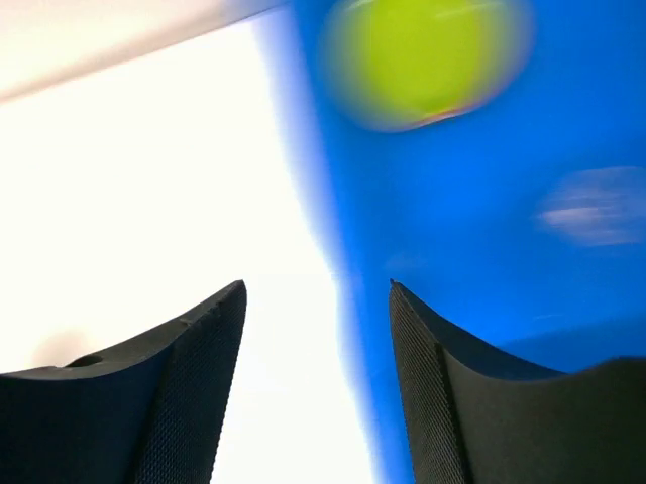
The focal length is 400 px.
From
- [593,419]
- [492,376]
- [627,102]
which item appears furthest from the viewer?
[627,102]

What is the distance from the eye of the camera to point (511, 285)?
0.404 metres

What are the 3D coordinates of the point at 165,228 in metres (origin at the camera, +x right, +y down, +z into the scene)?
(-0.203, -0.013, 0.479)

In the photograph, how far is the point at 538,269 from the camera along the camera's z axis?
1.308 feet

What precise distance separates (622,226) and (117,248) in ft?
1.849

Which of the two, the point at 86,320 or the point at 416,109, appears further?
the point at 86,320

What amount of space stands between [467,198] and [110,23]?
446mm

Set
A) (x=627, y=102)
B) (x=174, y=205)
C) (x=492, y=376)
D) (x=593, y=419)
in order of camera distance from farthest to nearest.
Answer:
(x=174, y=205)
(x=627, y=102)
(x=492, y=376)
(x=593, y=419)

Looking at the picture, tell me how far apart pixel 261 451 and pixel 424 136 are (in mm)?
395

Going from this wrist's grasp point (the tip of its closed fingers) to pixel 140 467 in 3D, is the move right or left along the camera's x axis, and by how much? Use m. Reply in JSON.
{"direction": "left", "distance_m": 0.029}

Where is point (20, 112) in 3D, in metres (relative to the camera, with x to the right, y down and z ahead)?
(-0.417, -0.170, 0.525)

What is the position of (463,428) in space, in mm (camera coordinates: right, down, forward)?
(21, 31, 63)

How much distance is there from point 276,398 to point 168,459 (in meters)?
0.393

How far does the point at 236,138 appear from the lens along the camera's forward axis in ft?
1.528

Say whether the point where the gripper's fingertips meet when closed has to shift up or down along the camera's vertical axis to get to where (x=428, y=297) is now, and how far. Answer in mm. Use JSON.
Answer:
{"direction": "down", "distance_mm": 43}

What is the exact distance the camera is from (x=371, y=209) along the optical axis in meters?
0.433

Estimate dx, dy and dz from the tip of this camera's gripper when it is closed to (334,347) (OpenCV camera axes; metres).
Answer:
(0.009, 0.100, 0.288)

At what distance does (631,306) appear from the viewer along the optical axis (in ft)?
1.253

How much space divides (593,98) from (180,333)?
456mm

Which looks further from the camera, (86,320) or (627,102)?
(86,320)

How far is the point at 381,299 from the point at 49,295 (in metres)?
0.425

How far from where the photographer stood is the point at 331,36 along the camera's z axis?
0.446 m

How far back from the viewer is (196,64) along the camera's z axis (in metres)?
0.481

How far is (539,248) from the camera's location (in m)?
0.399

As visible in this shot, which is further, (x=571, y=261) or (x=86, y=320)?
(x=86, y=320)

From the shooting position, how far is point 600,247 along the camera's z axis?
389 mm

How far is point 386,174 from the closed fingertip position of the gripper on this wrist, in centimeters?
30.3
